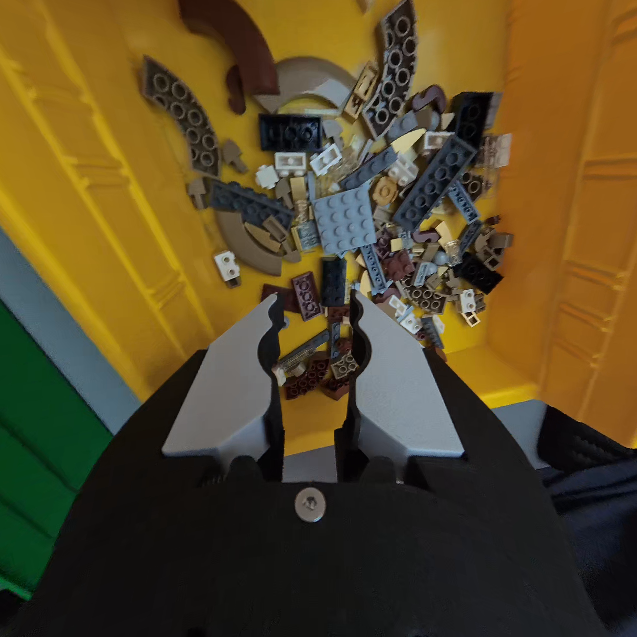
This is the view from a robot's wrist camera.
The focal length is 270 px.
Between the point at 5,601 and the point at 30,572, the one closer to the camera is the point at 30,572.
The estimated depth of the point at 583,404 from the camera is 15.8 cm.
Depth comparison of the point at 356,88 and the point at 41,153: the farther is the point at 356,88.
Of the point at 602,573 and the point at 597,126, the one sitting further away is the point at 602,573.
